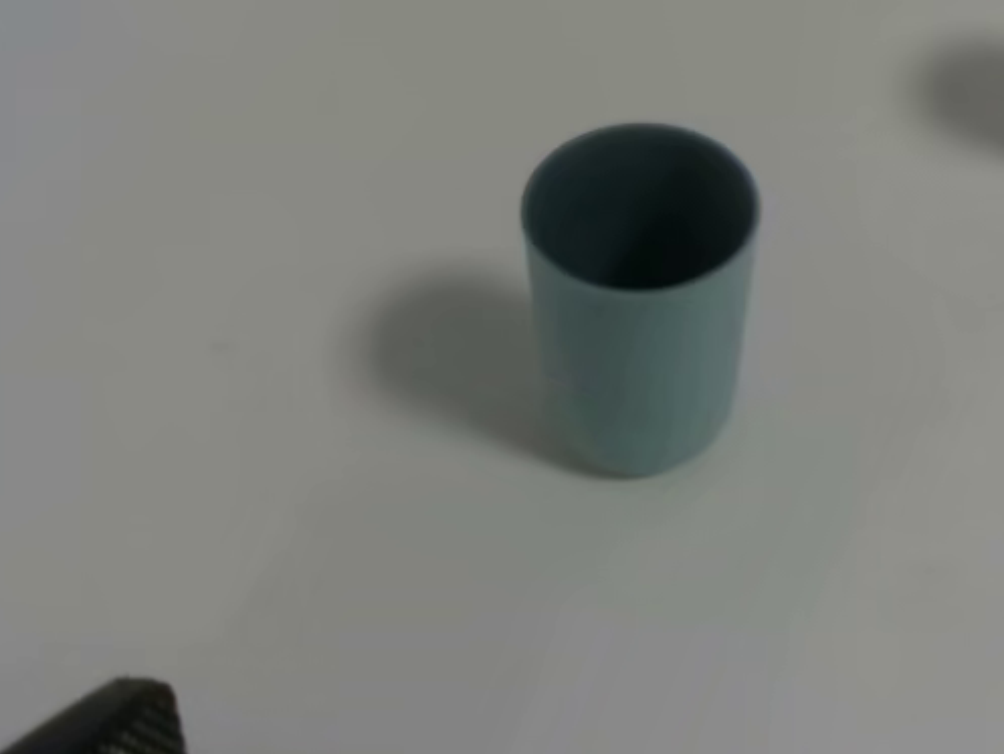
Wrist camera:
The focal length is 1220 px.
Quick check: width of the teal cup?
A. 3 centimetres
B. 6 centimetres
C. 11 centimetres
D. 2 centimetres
B
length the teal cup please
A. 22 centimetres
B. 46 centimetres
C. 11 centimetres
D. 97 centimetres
C
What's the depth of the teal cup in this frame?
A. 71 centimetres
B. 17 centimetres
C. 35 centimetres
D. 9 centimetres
C
